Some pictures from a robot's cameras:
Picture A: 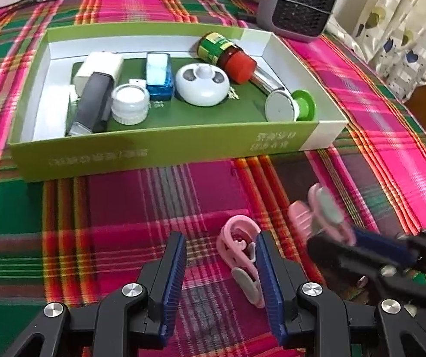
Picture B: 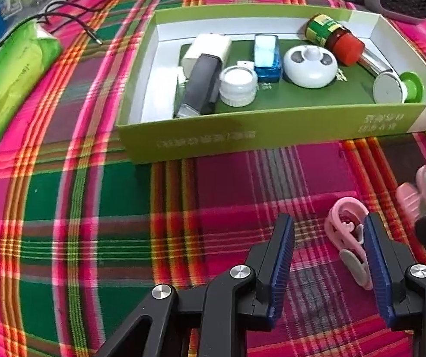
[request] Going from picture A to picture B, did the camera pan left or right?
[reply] left
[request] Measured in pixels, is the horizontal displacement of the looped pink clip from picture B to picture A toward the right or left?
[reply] left
